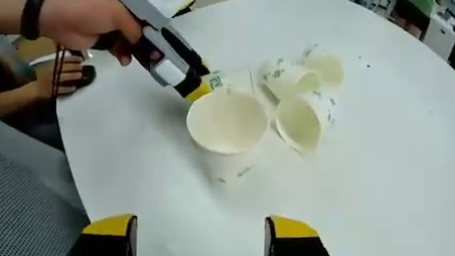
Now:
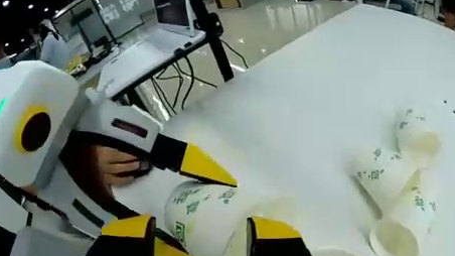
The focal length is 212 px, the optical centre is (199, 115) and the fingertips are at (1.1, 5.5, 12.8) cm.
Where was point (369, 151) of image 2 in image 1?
[275, 60]
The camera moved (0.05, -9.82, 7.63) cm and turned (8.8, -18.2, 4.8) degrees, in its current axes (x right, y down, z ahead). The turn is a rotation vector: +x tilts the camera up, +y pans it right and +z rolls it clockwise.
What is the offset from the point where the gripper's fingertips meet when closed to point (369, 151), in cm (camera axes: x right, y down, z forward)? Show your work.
Same point in image 1: (275, 60)
Lens distortion: too large to triangulate
Estimated depth ≈ 19.2 cm
Right of the camera ≈ 20.6 cm
Down from the camera ≈ 4.3 cm
Offset = (right, down, depth) - fingertips = (20.6, 4.3, 19.2) - (1.1, 5.5, 12.8) = (19.5, -1.2, 6.4) cm
Is that point where the fingertips would close? no
